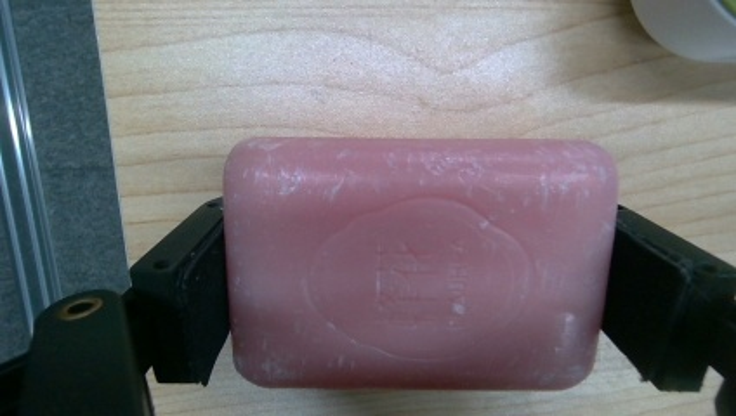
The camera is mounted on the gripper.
1. What would you say the width of the pink soap bar is, in cm?
It's about 4.9 cm across.
2. I want to know how far the pink soap bar is from the camera. [cm]
Its depth is about 7.0 cm.
3. Determine the length of the pink soap bar. [cm]
Around 7.4 cm, longest side.
